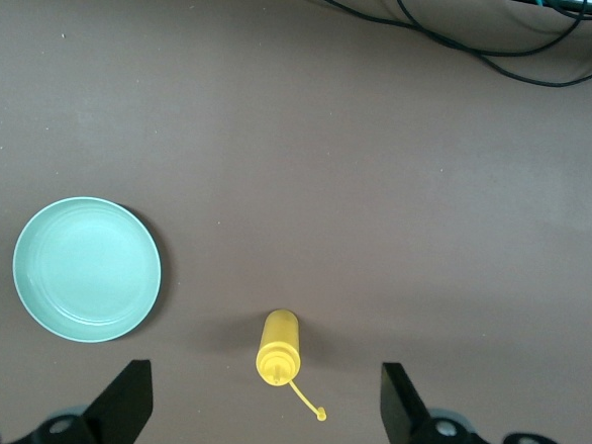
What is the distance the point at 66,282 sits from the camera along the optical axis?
540 mm

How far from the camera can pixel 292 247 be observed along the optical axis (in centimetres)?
54.6

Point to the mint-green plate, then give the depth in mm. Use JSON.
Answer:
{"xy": [87, 268], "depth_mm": 539}

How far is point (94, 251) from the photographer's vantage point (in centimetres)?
53.8

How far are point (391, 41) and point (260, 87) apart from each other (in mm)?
188

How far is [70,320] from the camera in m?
0.539

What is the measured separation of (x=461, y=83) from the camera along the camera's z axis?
535 millimetres

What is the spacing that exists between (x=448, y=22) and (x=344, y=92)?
0.168m

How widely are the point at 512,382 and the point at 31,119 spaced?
30.51 inches

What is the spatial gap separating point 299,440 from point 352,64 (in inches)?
21.25

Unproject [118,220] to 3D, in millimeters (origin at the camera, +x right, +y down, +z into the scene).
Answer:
(-242, -1, 532)

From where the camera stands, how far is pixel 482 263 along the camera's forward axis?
55.0 cm

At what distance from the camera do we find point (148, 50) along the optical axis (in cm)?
52.8

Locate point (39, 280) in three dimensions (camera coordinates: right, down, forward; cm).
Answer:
(-35.5, 8.1, 53.5)

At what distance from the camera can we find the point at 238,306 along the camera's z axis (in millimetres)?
551
